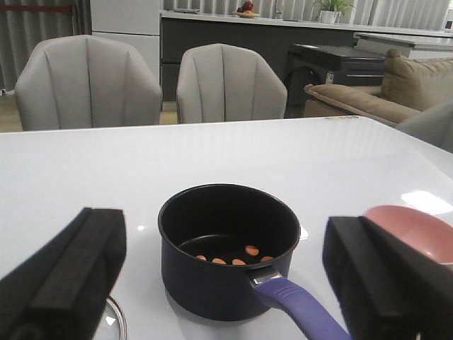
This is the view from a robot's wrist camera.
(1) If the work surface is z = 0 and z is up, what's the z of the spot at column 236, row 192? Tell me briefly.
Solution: It's 0.084 metres up.
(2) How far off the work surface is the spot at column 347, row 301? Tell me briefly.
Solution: It's 0.260 metres up.
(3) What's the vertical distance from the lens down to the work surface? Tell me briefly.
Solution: The camera is at 0.328 metres.
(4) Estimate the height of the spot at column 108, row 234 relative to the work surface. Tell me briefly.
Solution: It's 0.267 metres up.
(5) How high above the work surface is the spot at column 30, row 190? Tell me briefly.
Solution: It's 0.000 metres up.
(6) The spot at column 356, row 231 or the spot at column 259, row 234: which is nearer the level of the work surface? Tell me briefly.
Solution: It's the spot at column 259, row 234.
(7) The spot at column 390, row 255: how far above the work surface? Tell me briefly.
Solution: It's 0.274 metres up.
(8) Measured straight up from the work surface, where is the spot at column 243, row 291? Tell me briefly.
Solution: It's 0.052 metres up.
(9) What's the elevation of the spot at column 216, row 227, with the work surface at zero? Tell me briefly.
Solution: Its height is 0.018 metres.
